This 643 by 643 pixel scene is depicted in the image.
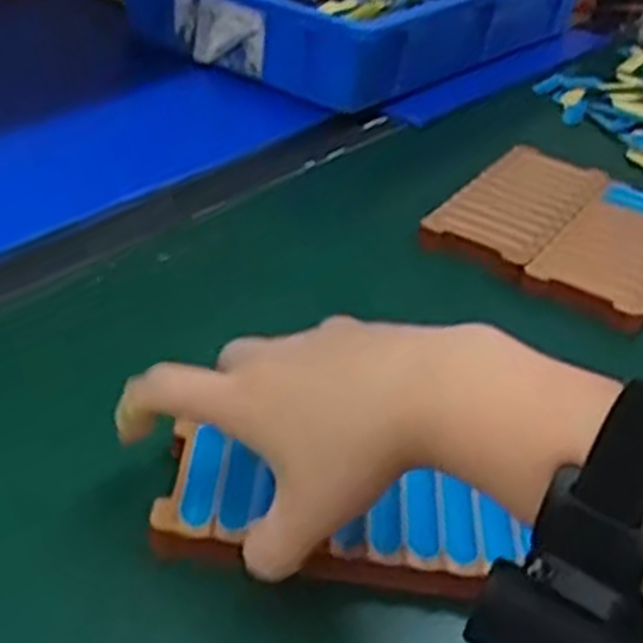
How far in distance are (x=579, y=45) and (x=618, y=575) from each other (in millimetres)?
764

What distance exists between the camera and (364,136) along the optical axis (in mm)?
761

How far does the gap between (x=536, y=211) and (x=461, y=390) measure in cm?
35.9

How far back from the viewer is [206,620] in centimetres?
41.2

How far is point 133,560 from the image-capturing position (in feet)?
1.370

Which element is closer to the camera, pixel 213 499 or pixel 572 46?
pixel 213 499

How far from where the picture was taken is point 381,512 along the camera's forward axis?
1.359 feet

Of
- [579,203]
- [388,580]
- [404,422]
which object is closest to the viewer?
[404,422]

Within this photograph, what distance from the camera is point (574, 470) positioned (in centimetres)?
31.0

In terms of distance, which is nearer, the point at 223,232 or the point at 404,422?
the point at 404,422

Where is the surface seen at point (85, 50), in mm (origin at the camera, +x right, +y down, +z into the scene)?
(-196, -226, 818)

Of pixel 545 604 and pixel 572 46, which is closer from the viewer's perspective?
pixel 545 604

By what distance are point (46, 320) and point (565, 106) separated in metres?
0.535

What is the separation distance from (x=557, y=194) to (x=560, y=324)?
14.7 centimetres

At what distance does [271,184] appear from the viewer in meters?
0.667

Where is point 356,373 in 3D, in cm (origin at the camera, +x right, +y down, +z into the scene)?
(1.2, 1.8, 34.3)

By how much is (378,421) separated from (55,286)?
26.1 cm

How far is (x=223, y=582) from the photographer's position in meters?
0.416

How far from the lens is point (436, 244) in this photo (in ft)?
2.042

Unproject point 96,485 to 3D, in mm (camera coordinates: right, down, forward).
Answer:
(-98, 71, 429)

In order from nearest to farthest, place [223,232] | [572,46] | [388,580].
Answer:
[388,580] → [223,232] → [572,46]

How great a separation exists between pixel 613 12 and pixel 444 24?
1.101 ft

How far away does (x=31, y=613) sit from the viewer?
403mm
